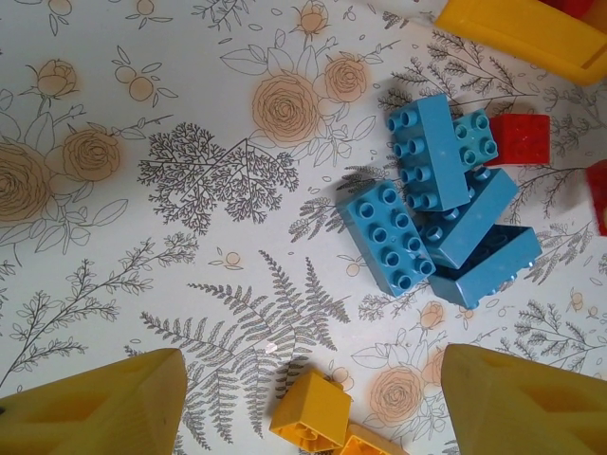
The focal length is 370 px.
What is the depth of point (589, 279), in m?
0.281
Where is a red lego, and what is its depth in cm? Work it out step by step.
Position in the image: (520, 139)
Opposite edges: (517, 114), (517, 164)
Size in pixels = 164 - 114 = 50 px
True size: about 3.2 cm
Depth = focal length * true size / size in pixels = 370 * 3.2 / 50 = 23.7 cm
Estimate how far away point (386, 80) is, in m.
0.228
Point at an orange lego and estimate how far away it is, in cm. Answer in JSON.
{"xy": [313, 409], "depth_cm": 20.0}
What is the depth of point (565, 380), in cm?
7.1
